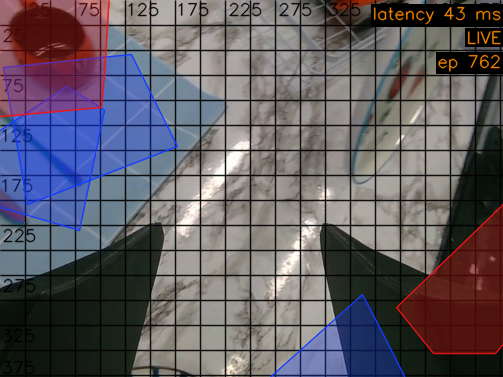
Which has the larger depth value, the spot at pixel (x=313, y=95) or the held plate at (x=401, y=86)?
spot at pixel (x=313, y=95)

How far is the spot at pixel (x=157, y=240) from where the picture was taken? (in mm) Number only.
145

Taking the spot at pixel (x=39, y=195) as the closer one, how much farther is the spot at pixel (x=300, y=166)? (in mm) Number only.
117

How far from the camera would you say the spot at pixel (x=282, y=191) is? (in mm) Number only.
420

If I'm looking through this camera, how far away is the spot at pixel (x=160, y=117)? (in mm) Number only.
400

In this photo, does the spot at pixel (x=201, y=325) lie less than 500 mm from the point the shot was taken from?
Yep

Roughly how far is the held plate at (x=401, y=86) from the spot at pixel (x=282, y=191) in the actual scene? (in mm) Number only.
192

